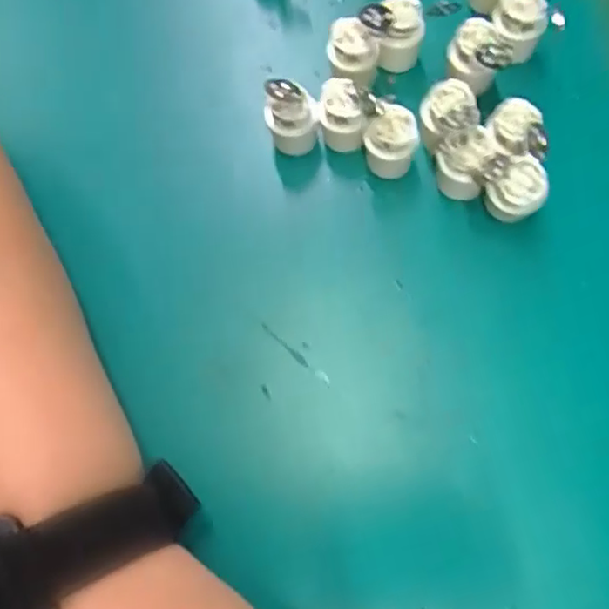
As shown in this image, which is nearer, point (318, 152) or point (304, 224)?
point (318, 152)

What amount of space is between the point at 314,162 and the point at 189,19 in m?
0.27

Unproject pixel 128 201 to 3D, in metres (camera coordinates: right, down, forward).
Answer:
(-0.199, -0.117, 0.736)

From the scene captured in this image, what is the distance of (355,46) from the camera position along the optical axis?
0.27 m

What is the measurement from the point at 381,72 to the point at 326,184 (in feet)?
0.96

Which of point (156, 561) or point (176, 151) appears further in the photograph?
point (176, 151)

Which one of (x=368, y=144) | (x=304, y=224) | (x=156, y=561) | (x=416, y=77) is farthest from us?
(x=304, y=224)

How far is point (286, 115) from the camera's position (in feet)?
0.86

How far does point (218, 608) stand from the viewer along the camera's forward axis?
19.6 cm

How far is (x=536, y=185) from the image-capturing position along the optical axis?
24.4 cm

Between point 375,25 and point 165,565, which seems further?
point 375,25

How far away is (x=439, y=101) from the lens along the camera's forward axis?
0.850 ft

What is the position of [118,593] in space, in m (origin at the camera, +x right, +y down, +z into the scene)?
(-0.051, 0.079, 0.179)

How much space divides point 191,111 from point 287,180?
349 millimetres

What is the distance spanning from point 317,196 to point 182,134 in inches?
5.96

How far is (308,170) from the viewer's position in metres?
0.29

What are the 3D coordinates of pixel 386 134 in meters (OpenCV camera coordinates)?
(0.033, -0.068, 0.258)

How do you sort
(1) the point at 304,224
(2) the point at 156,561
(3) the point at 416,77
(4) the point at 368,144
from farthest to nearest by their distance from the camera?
1. (1) the point at 304,224
2. (3) the point at 416,77
3. (4) the point at 368,144
4. (2) the point at 156,561

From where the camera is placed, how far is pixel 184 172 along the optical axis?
2.215 ft

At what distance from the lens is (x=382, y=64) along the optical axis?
0.29 meters

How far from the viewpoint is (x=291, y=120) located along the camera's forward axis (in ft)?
0.86

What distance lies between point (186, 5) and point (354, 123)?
281 mm

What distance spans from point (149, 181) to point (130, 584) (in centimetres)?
57.4
